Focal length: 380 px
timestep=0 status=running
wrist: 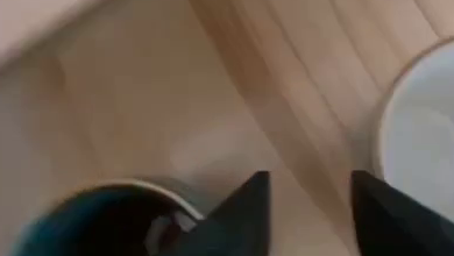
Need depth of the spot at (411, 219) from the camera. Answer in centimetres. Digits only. 7.0
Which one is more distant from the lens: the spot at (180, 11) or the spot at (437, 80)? spot at (180, 11)
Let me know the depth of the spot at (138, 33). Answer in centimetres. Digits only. 29.0
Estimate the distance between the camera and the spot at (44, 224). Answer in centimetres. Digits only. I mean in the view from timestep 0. 17.7
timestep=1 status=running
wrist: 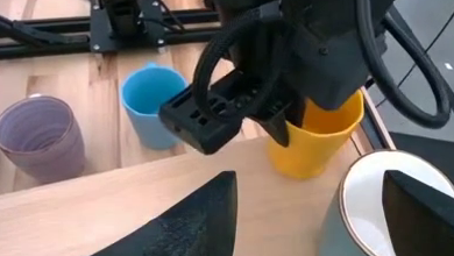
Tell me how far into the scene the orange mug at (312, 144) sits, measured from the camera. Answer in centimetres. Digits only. 33.2
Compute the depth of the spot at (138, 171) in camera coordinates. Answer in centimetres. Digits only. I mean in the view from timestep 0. 28.0
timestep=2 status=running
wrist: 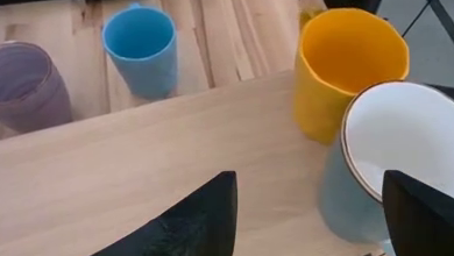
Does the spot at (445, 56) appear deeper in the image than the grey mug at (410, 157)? Yep
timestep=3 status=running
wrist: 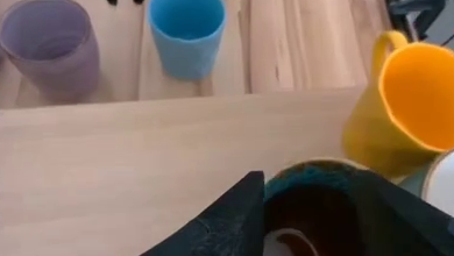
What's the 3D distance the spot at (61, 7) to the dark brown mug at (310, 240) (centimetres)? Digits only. 35.7
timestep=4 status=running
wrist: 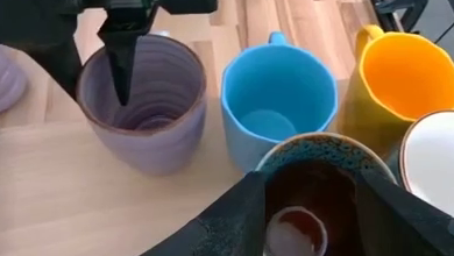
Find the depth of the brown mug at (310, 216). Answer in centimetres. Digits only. 31.5
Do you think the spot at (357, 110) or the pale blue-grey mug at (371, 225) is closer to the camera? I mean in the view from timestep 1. pale blue-grey mug at (371, 225)
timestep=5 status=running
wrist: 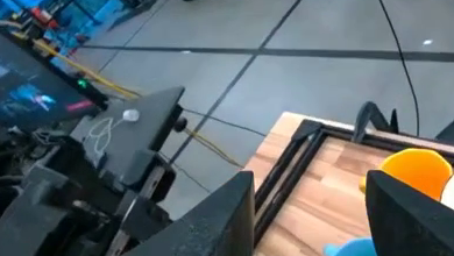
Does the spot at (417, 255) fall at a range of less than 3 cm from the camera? Nope
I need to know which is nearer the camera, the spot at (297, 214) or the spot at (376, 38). spot at (297, 214)
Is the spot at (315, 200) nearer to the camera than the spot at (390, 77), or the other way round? spot at (315, 200)
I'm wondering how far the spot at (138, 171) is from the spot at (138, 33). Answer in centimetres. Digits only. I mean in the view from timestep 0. 10.2
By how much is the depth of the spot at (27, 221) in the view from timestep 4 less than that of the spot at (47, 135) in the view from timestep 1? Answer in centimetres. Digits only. 21.4
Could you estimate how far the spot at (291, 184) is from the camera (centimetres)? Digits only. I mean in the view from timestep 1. 40.0
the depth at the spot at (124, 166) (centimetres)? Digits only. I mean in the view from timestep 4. 35.5
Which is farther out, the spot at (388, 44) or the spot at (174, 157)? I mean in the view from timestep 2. spot at (174, 157)
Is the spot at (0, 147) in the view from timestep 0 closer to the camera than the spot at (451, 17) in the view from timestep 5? Yep
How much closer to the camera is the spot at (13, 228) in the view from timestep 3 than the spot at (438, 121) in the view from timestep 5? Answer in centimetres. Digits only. 140.3
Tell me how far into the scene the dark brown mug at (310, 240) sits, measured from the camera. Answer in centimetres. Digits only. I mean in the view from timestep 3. 27.5
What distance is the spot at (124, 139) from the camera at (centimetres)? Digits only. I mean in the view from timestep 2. 36.1
